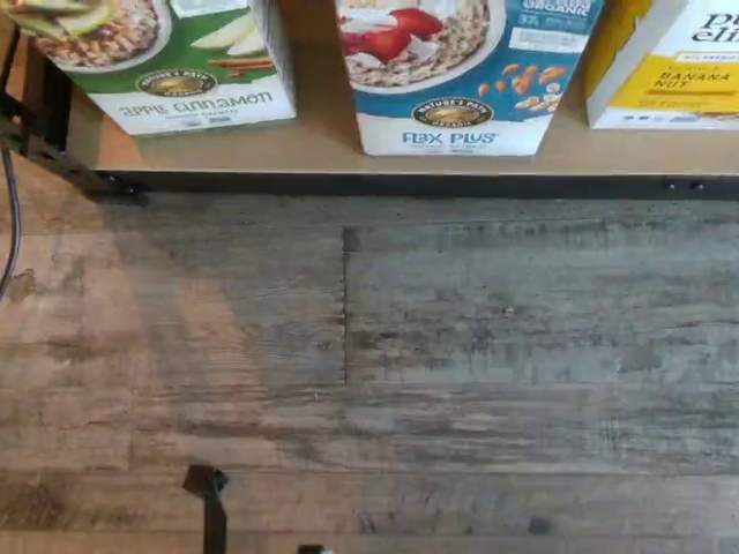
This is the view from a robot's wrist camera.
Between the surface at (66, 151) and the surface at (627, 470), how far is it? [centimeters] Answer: I'd say 47.9 cm.
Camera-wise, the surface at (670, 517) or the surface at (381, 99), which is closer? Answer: The surface at (381, 99), I think.
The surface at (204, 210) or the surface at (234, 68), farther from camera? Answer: The surface at (204, 210), I'd say.
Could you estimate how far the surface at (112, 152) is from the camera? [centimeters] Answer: Depth: 52.4 cm.
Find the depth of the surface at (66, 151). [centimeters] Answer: Roughly 48.3 cm from the viewpoint.
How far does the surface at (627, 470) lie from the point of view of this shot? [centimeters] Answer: Roughly 55.0 cm from the viewpoint.
